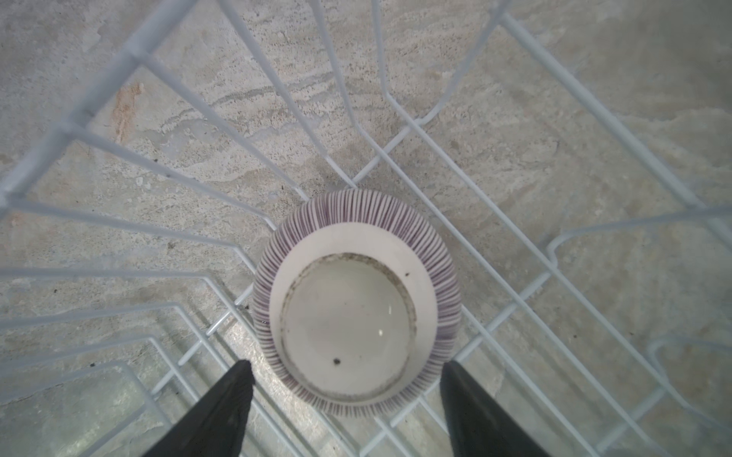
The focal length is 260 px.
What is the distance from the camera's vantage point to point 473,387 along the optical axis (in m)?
0.07

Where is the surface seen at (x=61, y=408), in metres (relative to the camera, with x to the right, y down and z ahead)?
(-0.213, 0.126, 0.190)

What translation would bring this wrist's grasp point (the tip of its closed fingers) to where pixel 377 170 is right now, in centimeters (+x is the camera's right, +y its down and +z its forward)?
(2.2, -8.8, 8.1)

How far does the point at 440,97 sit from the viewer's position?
6.82 inches

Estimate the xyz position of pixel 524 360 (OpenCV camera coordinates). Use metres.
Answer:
(0.115, 0.080, 0.165)

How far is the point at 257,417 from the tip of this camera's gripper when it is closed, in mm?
127

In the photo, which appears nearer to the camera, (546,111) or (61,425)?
(546,111)

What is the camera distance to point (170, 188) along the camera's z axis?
7.36 inches

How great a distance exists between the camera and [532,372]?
0.541ft

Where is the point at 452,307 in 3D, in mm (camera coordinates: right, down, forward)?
(42, 29, 101)

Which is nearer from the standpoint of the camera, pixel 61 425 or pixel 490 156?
pixel 490 156

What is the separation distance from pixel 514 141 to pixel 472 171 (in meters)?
0.03

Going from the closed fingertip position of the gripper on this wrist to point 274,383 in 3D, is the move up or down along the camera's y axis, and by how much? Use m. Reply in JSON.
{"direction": "down", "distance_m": 0.050}

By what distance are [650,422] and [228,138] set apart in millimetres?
324

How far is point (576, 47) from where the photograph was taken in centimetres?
16.7

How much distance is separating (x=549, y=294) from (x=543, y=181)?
0.07 m

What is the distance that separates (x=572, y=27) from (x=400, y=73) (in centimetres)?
11.3

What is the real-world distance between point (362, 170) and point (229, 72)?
0.12 metres

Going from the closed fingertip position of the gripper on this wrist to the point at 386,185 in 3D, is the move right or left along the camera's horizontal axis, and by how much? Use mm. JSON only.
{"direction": "right", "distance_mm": 27}

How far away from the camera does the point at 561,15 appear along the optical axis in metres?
0.17

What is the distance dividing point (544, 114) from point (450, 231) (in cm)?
9.4

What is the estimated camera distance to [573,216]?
0.17 m

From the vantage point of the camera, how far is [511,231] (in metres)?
0.17

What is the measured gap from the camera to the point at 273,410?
0.18 metres

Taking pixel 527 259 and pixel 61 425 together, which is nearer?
pixel 527 259
